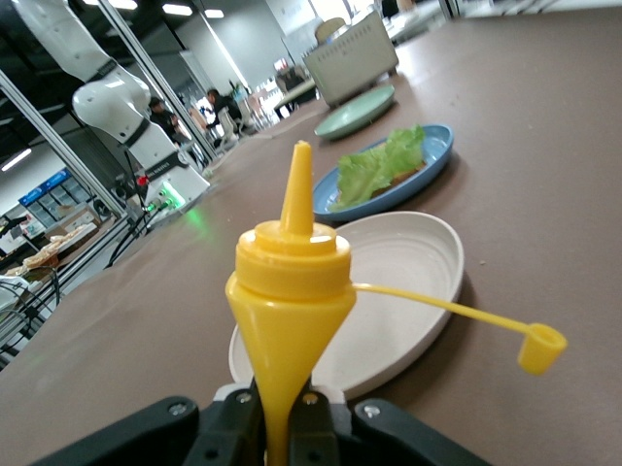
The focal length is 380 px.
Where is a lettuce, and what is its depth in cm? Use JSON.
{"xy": [365, 172], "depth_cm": 43.5}
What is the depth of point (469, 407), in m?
0.188
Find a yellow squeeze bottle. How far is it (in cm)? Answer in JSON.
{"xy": [290, 291], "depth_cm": 11.3}
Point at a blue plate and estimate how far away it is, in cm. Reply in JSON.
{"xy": [439, 135], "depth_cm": 46.7}
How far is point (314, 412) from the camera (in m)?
0.111
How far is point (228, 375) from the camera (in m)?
0.318
